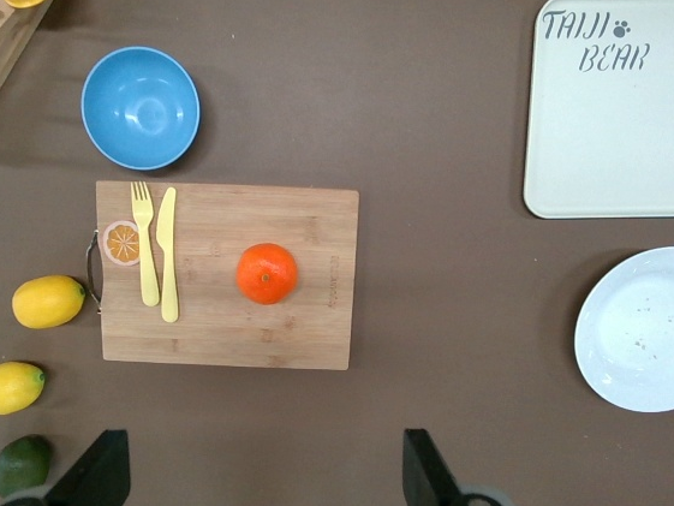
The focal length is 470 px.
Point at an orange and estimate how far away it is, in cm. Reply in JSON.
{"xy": [267, 271], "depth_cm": 54.2}
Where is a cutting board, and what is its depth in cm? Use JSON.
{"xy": [302, 331], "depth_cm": 61.6}
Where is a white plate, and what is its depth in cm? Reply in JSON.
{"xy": [627, 317], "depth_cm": 62.0}
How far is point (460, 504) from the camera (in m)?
0.11
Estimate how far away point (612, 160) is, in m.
0.58
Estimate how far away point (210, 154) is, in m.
0.59
